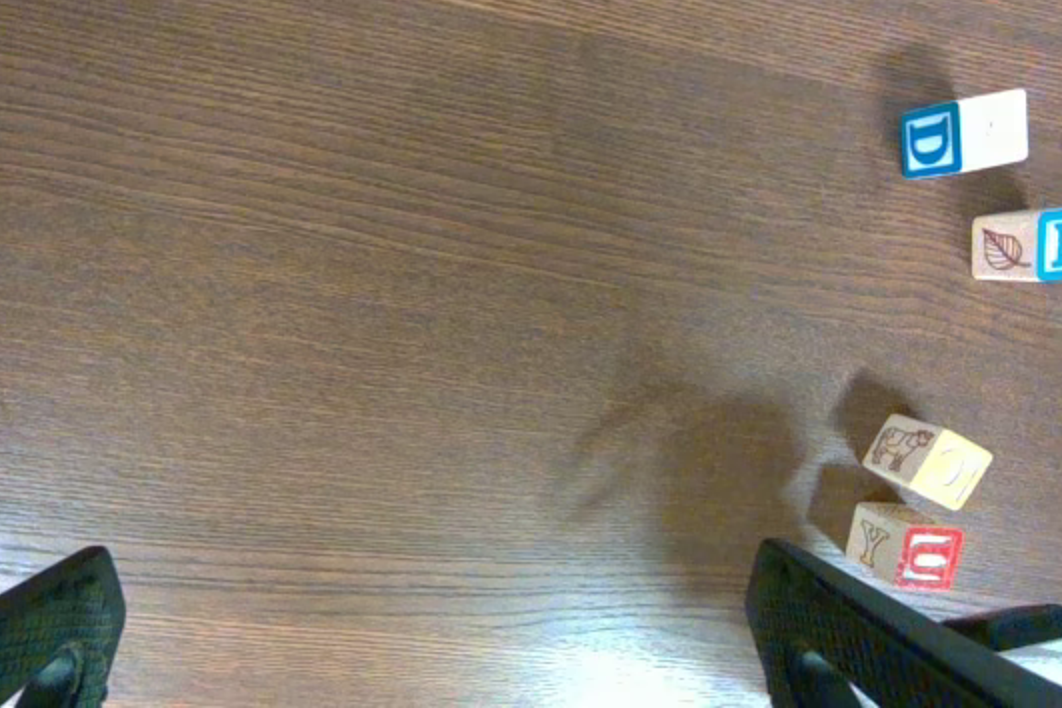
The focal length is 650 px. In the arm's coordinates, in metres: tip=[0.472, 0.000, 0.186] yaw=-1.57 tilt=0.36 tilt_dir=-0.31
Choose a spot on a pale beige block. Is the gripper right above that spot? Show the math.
Pale beige block: at (1005, 235)
Spot straight below the gripper: (387, 374)
Gap right in the picture ≈ 0.279 m
Gap up in the picture ≈ 0.065 m
Picture right, in the arm's axes = (cos(yaw), sin(yaw)) = (cos(-1.57), sin(-1.57)) = (0.001, -1.000)
Picture up, in the arm's axes = (-sin(yaw), cos(yaw)) = (1.000, 0.001)
Move = gap right * picture right + gap up * picture up = 0.279 * (0.001, -1.000) + 0.065 * (1.000, 0.001) = (0.065, -0.279) m
Target = tip + move = (0.472, 0.000) + (0.065, -0.279) = (0.537, -0.279) m
Length of the move = sqrt(0.065^2 + (-0.279)^2) = 0.286 m
Lined up (within 0.02 m)? 0.286 >= 0.02, so no
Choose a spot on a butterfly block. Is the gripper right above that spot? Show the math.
Butterfly block: at (903, 545)
Spot straight below the gripper: (387, 374)
Gap right in the picture ≈ 0.235 m
Gap up in the picture ≈ -0.077 m
Picture right, in the arm's axes = (cos(yaw), sin(yaw)) = (cos(-1.57), sin(-1.57)) = (0.001, -1.000)
Picture up, in the arm's axes = (-sin(yaw), cos(yaw)) = (1.000, 0.001)
Move = gap right * picture right + gap up * picture up = 0.235 * (0.001, -1.000) + (-0.077) * (1.000, 0.001) = (-0.077, -0.235) m
Target = tip + move = (0.472, 0.000) + (-0.077, -0.235) = (0.395, -0.235) m
Length of the move = sqrt((-0.077)^2 + (-0.235)^2) = 0.247 m
Lined up (within 0.02 m)? 0.247 >= 0.02, so no
